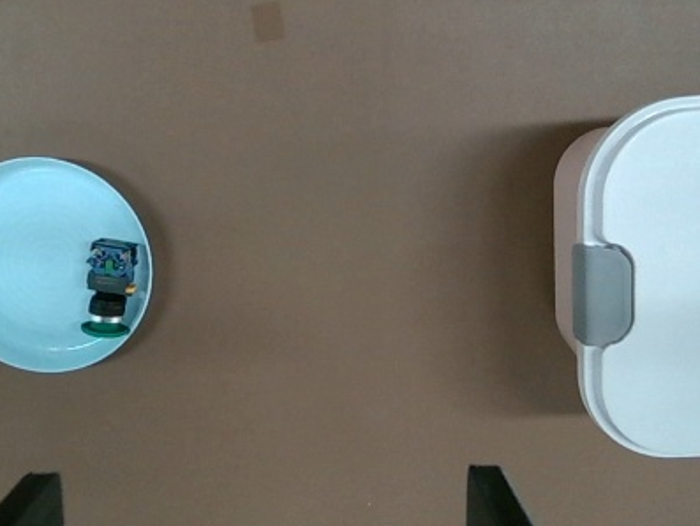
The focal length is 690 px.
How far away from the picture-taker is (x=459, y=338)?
0.600 metres

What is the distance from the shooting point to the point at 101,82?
0.538m

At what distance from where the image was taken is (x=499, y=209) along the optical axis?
1.889ft

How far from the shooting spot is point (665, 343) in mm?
444

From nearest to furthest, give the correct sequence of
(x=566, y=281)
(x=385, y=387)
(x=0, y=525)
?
(x=0, y=525), (x=566, y=281), (x=385, y=387)

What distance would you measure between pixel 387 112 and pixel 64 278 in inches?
12.03

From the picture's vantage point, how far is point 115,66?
21.09 inches

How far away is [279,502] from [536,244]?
32.4 centimetres

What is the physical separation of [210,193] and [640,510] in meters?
0.479

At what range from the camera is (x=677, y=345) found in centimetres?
44.4

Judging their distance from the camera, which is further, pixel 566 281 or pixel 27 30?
pixel 27 30

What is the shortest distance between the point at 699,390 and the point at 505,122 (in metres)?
0.243

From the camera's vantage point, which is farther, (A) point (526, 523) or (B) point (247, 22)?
(B) point (247, 22)

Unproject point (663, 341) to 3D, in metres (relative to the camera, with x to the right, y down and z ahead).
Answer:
(0.197, 0.049, 0.444)

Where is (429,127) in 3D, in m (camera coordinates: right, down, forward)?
(0.064, -0.111, 0.558)

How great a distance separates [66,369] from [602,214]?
435 millimetres

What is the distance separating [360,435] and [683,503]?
11.80 inches

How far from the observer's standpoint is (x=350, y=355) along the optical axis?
1.970ft

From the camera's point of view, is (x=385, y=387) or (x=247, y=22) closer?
(x=247, y=22)

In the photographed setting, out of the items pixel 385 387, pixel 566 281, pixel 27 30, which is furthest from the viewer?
pixel 385 387

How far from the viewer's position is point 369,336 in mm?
597

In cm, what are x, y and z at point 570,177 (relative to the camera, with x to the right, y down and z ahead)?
(15.5, -6.1, 48.7)

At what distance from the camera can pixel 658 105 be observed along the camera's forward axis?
0.418 m
